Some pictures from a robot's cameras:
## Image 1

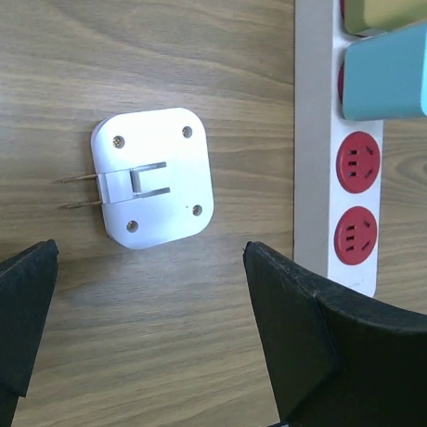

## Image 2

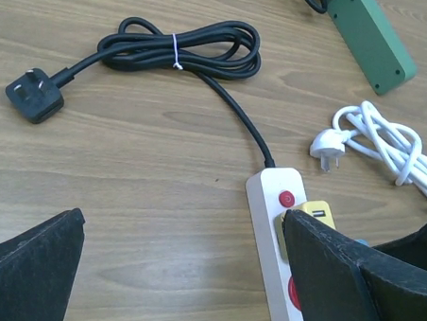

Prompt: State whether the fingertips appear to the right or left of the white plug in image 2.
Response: Left

